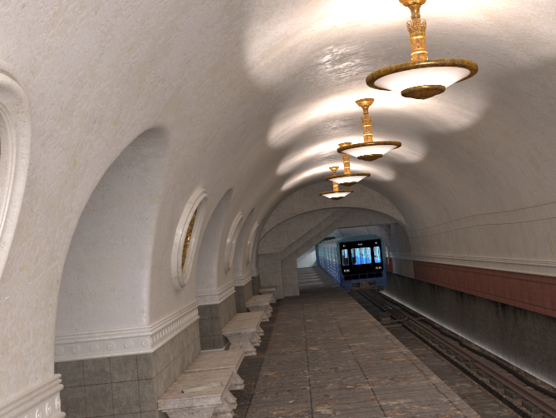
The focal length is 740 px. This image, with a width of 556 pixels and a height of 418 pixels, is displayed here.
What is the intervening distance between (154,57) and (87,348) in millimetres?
3560

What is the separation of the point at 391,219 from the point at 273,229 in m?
4.76

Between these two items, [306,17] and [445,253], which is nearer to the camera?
[306,17]

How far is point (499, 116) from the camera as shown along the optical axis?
10.3 metres

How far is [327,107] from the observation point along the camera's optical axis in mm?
11360

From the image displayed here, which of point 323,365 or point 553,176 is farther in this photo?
point 323,365

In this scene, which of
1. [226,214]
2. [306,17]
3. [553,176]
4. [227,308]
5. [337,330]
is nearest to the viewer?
[306,17]

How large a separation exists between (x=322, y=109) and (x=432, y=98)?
1690 millimetres

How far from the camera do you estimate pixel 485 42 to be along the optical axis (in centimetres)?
784

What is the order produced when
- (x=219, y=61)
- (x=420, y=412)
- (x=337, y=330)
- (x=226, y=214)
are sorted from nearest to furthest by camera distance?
(x=219, y=61), (x=420, y=412), (x=226, y=214), (x=337, y=330)

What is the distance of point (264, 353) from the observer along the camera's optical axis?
13.2m

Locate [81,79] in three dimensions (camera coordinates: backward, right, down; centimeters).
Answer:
(-375, -98, -64)

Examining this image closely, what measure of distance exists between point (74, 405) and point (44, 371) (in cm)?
308

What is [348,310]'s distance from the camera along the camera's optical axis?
1994 cm

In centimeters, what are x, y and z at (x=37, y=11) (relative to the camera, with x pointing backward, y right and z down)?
(-298, -94, -78)

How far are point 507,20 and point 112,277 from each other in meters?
4.55

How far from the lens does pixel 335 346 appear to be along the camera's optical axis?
1316cm

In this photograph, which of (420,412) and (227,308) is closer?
(420,412)

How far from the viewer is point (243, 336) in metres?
13.2

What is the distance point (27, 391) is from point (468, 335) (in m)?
16.3

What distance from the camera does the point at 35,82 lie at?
10.8 feet

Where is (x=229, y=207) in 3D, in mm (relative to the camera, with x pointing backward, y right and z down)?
(-12747, -820, -22)

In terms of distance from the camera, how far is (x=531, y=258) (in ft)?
41.8
